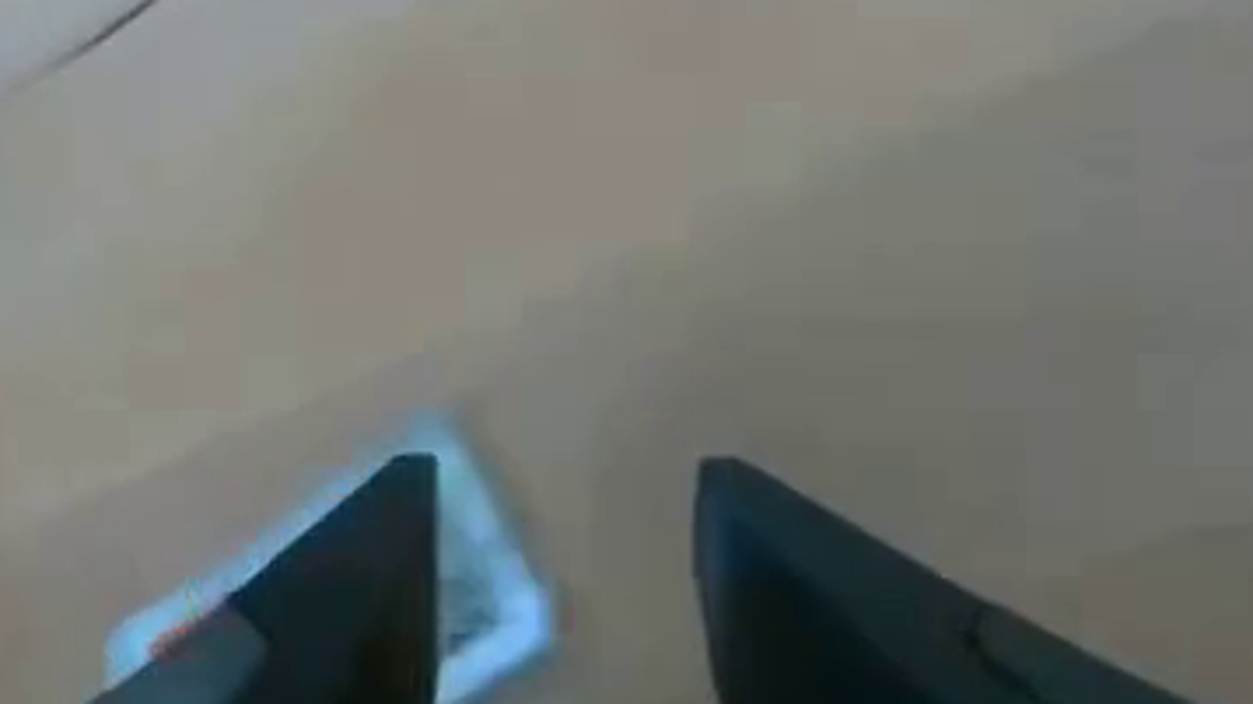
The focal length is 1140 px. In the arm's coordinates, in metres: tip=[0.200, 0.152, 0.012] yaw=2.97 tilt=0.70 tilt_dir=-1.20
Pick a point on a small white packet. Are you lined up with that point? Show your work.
Small white packet: at (491, 597)
Going straight down, the gripper lands at: (629, 529)
Offset right in the image ≈ -0.017 m
Offset up in the image ≈ -0.008 m
Image right, in the arm's axes = (cos(yaw), sin(yaw)) = (cos(2.97), sin(2.97)) = (-0.985, 0.171)
Image up, in the arm's axes = (-sin(yaw), cos(yaw)) = (-0.171, -0.985)
Move = offset right × image right + offset up × image up = -0.017 × (-0.985, 0.171) + (-0.008) × (-0.171, -0.985) = (0.018, 0.005) m
Goal = tip + move = (0.200, 0.152) + (0.018, 0.005) = (0.218, 0.157) m
Length of the move = √(0.018² + 0.005²) = 0.019 m
Lined up (within 0.02 m)? 0.019 < 0.02, so yes
